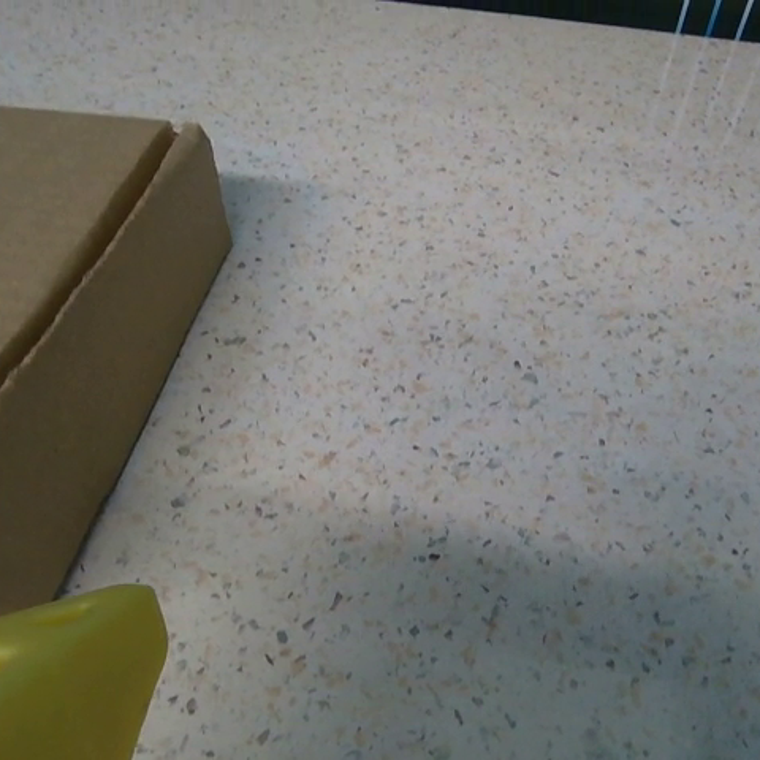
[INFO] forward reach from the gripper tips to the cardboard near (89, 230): 98 mm
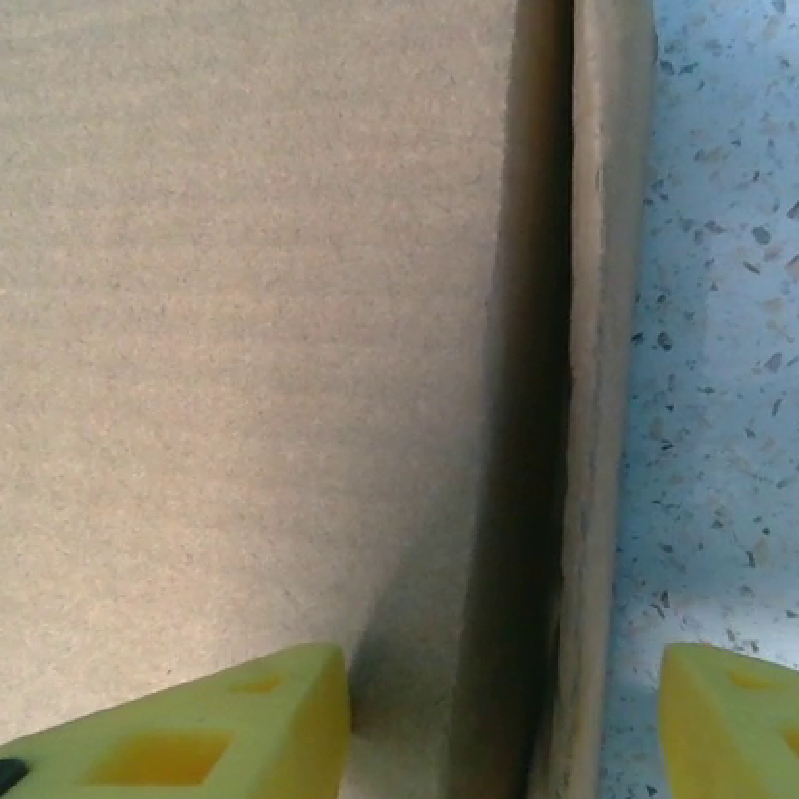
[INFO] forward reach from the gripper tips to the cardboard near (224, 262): 46 mm
